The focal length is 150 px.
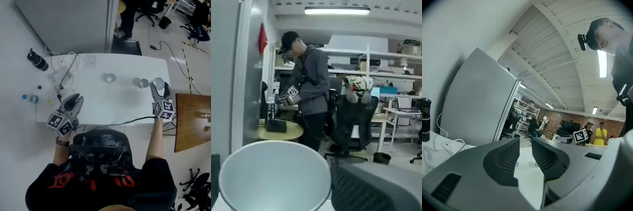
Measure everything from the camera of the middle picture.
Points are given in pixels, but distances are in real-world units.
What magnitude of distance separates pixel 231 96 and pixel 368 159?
2.41m

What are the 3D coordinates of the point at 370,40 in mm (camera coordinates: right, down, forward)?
(1495, -1669, 3913)

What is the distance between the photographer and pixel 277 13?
3007mm

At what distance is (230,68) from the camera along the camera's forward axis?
521 mm

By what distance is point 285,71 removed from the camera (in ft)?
11.42

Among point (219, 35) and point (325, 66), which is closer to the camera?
point (219, 35)

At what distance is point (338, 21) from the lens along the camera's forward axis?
3429 millimetres

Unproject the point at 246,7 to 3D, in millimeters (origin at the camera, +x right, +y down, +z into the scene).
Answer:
(-263, -394, 485)

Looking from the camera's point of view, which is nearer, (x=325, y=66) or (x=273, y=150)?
(x=273, y=150)

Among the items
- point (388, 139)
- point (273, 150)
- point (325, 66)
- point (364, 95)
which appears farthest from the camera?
point (388, 139)

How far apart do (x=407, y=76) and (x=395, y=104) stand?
678mm

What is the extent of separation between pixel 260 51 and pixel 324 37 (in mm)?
3586

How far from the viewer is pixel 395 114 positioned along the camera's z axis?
2845mm

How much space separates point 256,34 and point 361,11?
250.7 cm

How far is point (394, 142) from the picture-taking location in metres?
3.27

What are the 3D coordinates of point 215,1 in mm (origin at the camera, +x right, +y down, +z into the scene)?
(-413, -447, 458)

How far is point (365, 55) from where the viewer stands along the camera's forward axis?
10.384ft

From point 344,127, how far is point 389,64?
2.40 m

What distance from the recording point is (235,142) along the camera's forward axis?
563 mm

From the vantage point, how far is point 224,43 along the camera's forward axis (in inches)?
19.65

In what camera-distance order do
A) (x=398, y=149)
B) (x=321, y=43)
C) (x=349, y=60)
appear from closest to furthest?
(x=398, y=149), (x=349, y=60), (x=321, y=43)

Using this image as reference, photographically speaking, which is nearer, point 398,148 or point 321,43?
point 398,148

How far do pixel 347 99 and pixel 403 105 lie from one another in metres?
1.87
